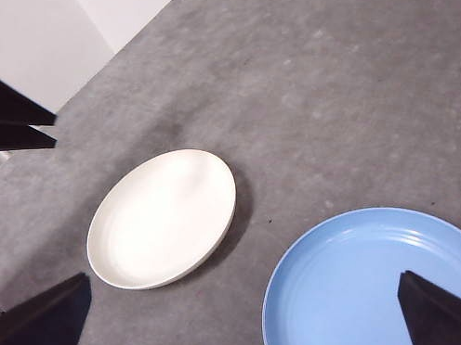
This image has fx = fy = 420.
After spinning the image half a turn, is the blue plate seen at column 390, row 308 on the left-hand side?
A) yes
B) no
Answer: A
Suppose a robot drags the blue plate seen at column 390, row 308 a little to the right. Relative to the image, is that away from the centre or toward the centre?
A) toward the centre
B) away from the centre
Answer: B
